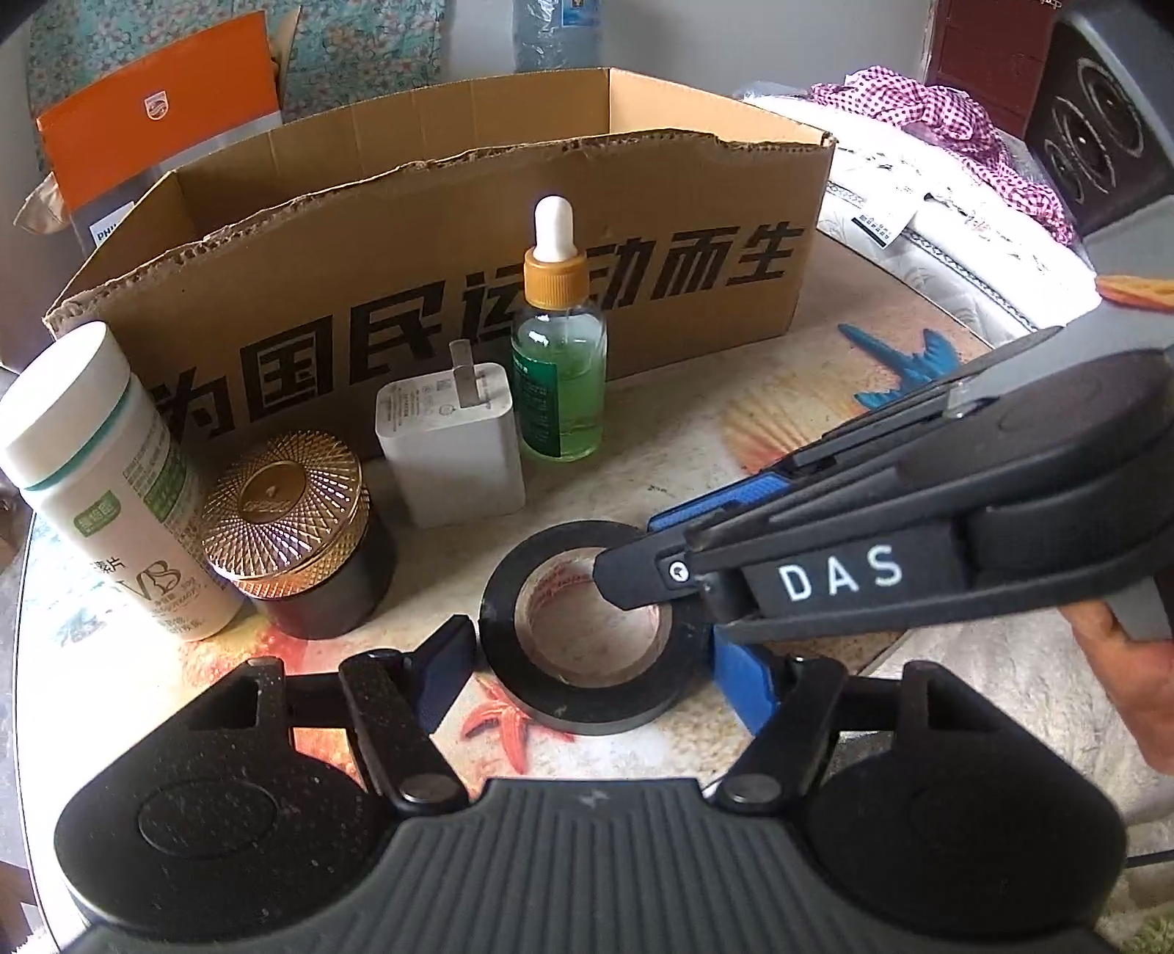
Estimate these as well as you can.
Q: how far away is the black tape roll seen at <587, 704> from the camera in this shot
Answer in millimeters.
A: 140 millimeters.
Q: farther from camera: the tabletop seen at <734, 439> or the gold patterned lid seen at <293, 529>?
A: The tabletop.
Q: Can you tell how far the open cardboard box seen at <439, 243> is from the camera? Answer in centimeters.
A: 16 centimeters.
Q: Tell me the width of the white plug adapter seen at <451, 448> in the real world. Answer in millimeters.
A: 42 millimeters.
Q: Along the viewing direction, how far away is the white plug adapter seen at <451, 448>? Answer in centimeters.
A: 17 centimeters.
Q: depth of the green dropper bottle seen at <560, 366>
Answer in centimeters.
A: 18 centimeters.
